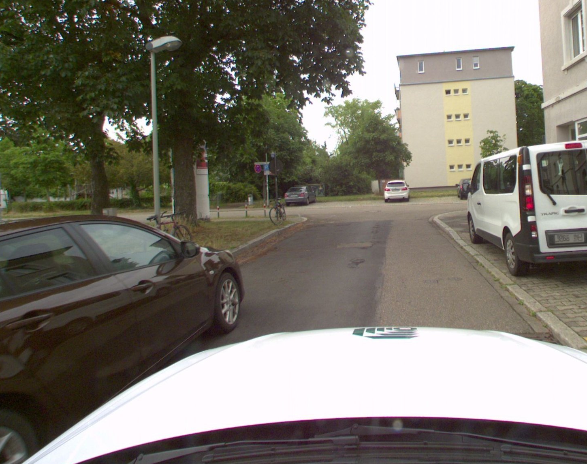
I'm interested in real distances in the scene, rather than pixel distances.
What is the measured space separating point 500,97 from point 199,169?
114 feet

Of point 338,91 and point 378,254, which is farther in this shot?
point 338,91

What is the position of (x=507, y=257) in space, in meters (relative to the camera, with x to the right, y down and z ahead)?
(3.37, 0.44, 5.77)

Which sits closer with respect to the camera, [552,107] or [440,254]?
[440,254]

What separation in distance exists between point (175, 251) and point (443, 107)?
137 feet

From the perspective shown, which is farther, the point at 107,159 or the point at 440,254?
the point at 107,159

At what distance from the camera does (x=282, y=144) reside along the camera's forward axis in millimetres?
30133

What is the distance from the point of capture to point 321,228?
1429cm

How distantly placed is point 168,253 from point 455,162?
135 ft

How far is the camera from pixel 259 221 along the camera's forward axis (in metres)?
18.7

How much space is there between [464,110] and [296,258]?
3764 centimetres

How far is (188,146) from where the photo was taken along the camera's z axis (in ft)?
43.2

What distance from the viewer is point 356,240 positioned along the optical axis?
1043cm

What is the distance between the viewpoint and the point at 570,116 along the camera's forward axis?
1067 centimetres

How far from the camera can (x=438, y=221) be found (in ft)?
43.1

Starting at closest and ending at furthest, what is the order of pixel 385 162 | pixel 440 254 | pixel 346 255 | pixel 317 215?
pixel 440 254 < pixel 346 255 < pixel 317 215 < pixel 385 162

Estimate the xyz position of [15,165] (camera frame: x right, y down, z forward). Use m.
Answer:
(-21.60, -5.55, 36.74)

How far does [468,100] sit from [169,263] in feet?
139

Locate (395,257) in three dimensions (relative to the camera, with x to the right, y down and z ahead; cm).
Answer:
(211, 54, 789)

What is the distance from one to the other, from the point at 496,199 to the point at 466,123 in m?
38.0

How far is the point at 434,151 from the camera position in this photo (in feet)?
133

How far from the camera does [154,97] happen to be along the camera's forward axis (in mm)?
10563

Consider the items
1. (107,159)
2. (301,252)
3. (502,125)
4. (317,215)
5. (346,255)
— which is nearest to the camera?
(346,255)
